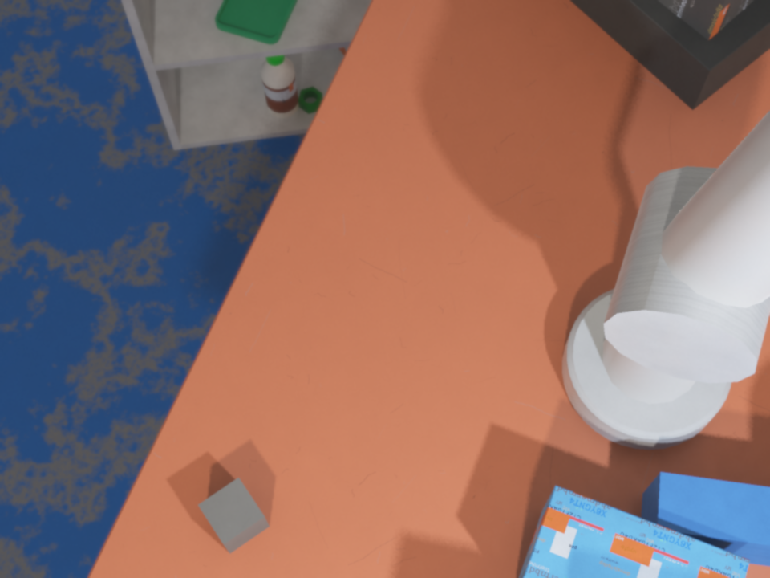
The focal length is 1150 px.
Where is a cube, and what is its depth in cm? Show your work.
Pixel: (234, 515)
Edges: (218, 491), (250, 539)
Size in the image = √((250 - 218)² + (539 - 491)²) = 58 px
Actual size ≈ 4.2 cm
Distance = focal length · actual size / size in the image = 1150 · 4.2 / 58 = 83.3 cm
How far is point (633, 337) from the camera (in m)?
0.70
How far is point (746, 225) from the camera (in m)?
0.58
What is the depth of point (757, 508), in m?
0.77
